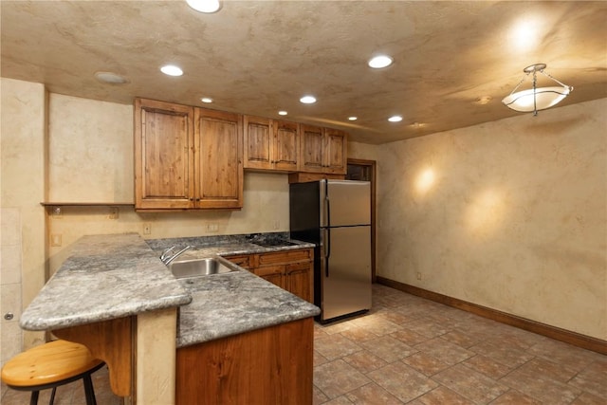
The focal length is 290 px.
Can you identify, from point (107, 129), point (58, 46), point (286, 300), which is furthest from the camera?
point (107, 129)

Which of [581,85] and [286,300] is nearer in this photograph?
[286,300]

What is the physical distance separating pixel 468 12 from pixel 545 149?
8.08ft

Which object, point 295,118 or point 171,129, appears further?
point 295,118

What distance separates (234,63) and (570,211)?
3547mm

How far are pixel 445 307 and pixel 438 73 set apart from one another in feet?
10.3

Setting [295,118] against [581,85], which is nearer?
[581,85]

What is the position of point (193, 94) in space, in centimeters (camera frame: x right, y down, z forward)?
(-103, -100, 272)

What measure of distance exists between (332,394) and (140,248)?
1767mm

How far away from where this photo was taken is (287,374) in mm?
1267

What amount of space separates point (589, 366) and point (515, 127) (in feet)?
8.11

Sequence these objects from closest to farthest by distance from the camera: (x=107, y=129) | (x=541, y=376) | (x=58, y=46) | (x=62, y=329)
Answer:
(x=62, y=329) < (x=58, y=46) < (x=541, y=376) < (x=107, y=129)

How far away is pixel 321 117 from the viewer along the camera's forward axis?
3451mm

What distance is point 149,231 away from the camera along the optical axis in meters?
3.19

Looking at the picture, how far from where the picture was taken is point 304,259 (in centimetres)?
354

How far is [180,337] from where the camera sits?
3.45 feet

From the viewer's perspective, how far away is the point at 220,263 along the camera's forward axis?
2627 mm

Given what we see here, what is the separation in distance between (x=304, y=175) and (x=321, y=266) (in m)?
1.19

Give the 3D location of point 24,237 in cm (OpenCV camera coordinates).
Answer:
(-235, 29, 246)

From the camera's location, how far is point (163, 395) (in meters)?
1.00

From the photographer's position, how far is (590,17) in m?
1.56

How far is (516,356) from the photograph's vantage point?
2770mm

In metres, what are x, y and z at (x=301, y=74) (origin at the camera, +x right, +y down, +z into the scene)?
(-0.02, -1.00, 2.30)
